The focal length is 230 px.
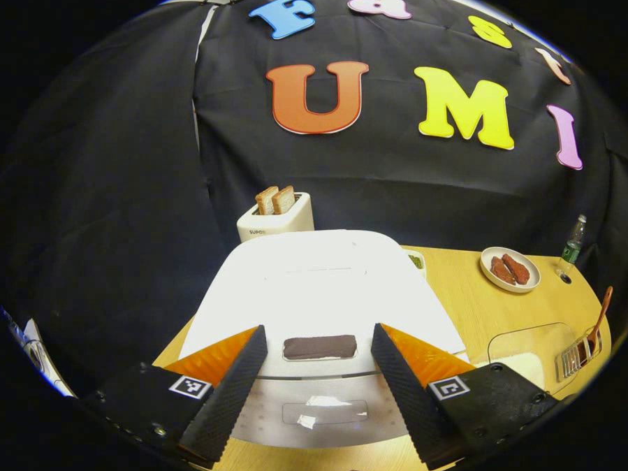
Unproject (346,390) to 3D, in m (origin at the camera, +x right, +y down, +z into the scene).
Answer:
(0.019, 0.115, 0.112)

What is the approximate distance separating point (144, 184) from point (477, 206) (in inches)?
40.24

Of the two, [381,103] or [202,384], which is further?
[381,103]

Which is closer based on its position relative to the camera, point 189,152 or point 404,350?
point 404,350

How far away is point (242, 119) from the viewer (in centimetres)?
58.2

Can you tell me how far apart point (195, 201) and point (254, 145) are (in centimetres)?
28.0

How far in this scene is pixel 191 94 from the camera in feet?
1.688

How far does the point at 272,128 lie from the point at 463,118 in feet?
1.901

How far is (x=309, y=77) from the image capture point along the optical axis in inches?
19.77

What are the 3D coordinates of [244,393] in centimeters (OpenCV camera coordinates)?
(-3.9, 9.4, 8.6)

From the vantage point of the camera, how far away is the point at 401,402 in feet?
0.235

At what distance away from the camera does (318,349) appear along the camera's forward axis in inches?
5.98

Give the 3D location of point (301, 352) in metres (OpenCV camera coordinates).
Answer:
(-0.011, 0.102, 0.149)

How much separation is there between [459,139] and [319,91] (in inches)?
17.38

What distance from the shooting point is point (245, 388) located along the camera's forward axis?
8.9cm

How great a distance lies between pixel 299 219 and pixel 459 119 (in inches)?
22.89

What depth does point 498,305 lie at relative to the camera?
1.101ft

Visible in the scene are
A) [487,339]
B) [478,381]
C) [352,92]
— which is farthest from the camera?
[352,92]

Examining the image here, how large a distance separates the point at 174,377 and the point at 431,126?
2.419 feet

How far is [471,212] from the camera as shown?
1.894ft

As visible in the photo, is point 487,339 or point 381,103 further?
point 381,103

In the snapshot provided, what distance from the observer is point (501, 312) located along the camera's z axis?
0.316 m

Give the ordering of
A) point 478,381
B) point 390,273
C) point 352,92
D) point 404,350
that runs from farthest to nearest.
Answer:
point 352,92 → point 390,273 → point 404,350 → point 478,381
